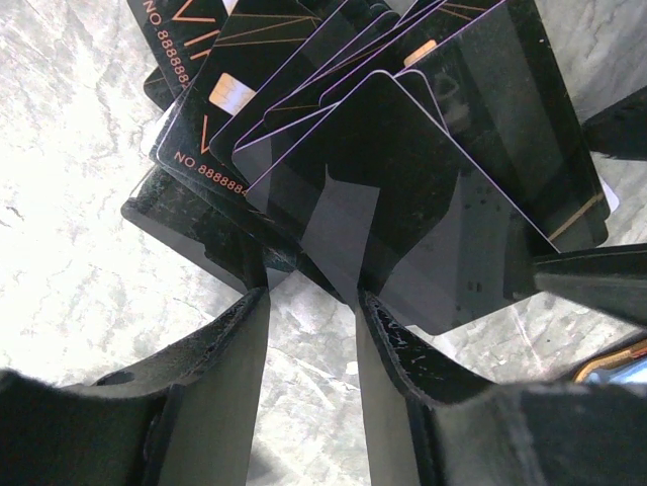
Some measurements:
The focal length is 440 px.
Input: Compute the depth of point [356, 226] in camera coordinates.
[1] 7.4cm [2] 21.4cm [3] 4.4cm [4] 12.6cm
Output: [4] 12.6cm
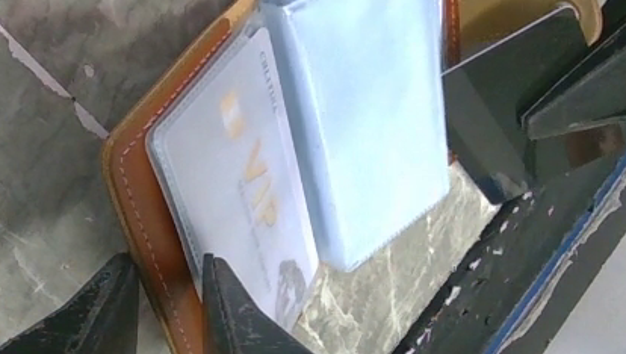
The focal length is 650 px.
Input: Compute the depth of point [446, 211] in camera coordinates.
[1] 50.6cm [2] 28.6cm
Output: [2] 28.6cm
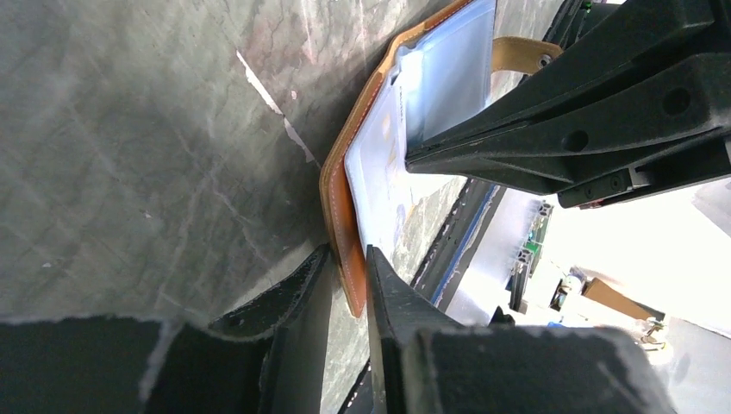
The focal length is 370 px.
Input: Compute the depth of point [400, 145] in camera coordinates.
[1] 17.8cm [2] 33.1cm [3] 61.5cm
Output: [1] 17.8cm
